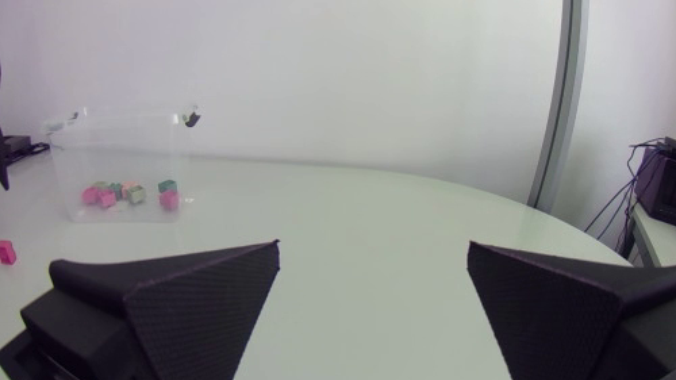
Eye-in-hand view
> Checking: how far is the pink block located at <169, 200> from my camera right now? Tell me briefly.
It's about 16.4in away.
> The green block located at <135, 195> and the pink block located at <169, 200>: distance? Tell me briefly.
Approximately 2.4in.
